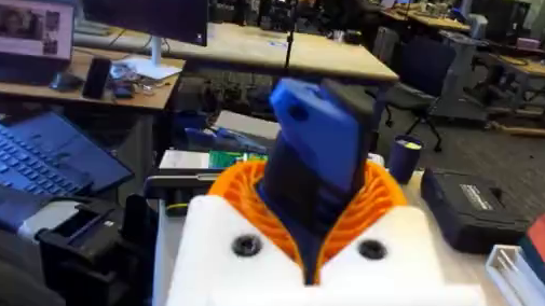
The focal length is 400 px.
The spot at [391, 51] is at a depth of 4.64 metres.
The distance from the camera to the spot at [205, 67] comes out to 2.22 metres.
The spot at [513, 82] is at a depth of 4.30 metres.
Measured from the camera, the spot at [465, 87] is 4.44 metres away.
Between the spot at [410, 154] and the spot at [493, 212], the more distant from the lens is the spot at [410, 154].
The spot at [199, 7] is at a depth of 1.53 metres.
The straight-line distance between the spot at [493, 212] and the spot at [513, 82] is 4.31 metres.
